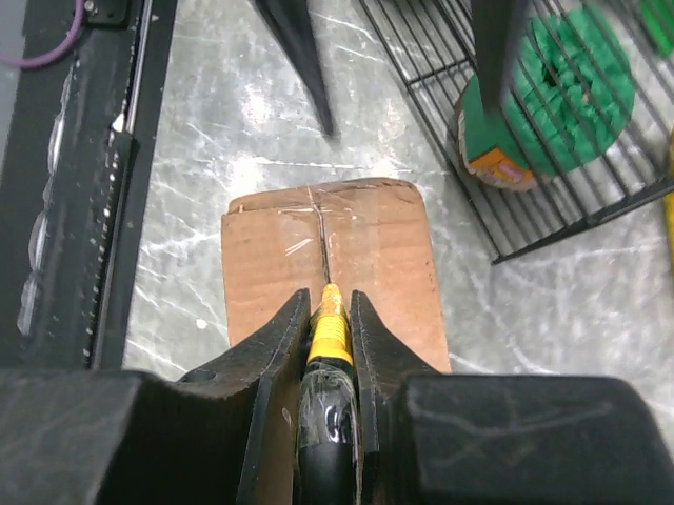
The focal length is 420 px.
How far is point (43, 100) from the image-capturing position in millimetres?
445

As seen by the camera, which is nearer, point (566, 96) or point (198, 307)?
point (566, 96)

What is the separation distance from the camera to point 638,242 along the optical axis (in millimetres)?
427

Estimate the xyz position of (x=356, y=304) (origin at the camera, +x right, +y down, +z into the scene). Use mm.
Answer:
(4, 17, 126)

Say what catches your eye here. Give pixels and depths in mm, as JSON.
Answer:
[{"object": "round green-topped container", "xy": [563, 100], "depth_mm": 309}]

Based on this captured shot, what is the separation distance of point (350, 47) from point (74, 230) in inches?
13.96

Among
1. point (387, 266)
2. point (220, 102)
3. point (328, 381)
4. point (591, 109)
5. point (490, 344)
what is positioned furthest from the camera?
point (220, 102)

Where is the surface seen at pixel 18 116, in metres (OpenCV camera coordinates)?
(-0.352, -0.144, 0.442)

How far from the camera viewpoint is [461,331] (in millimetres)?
411

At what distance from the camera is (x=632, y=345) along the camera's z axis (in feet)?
1.345

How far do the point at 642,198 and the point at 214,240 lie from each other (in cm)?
36.2

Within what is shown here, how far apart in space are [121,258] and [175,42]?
249mm

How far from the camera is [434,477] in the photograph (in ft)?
0.094

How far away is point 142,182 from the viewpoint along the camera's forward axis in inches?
17.37

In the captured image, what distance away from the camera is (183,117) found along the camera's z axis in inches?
17.63

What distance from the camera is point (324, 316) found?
0.126 m

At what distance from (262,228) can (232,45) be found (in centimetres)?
35.1

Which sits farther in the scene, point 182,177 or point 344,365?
point 182,177
